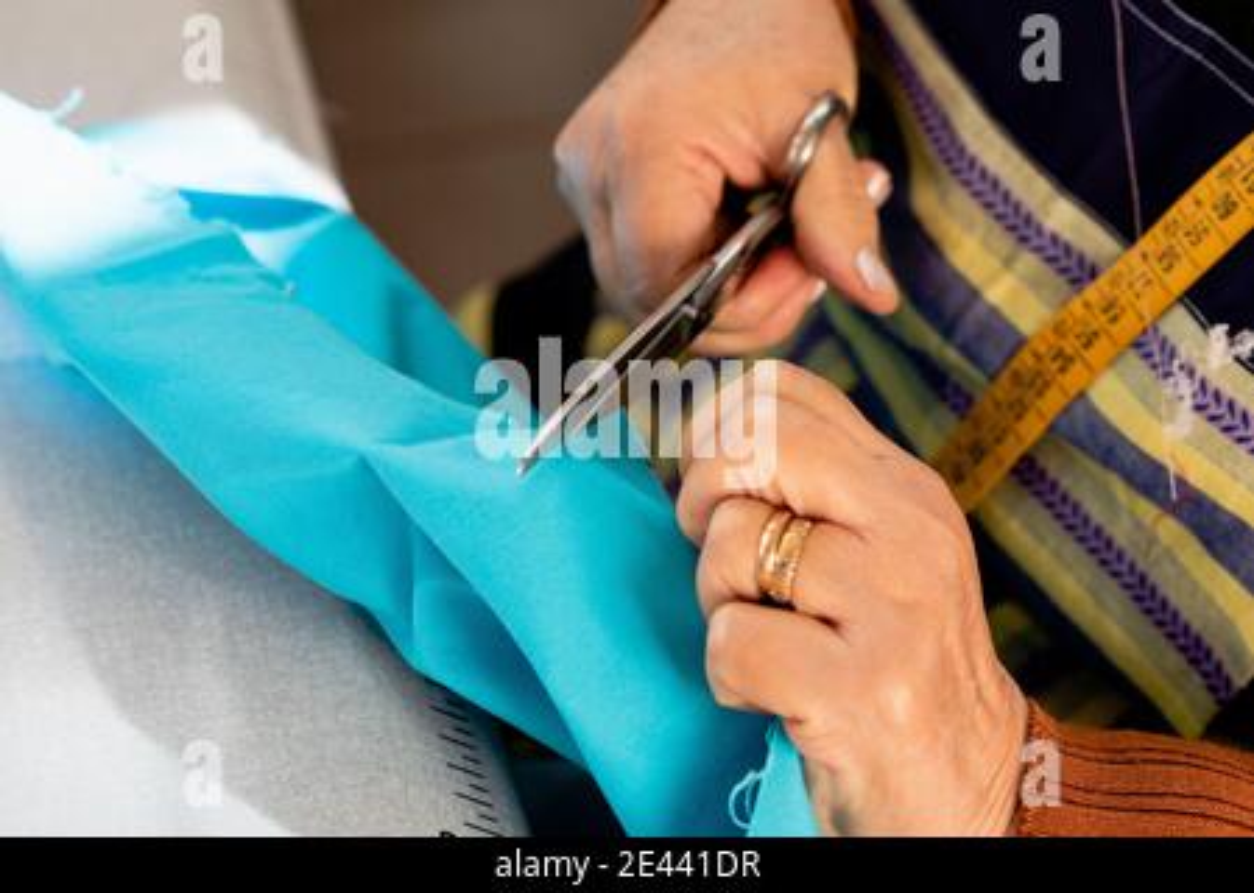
(1) Quick one: depth of the scissors at column 694, row 291?
1. 69.0 cm
2. 43.3 cm
Solution: 1
(2) What size is the gold ring at column 780, row 553 along its longest edge?
1. 1.0 cm
2. 2.1 cm
Solution: 2
(3) How far does the gold ring at column 780, row 553 sit from the scissors at column 694, row 291?
1. 12.0 cm
2. 40.7 cm
3. 22.1 cm
4. 74.8 cm
Solution: 1
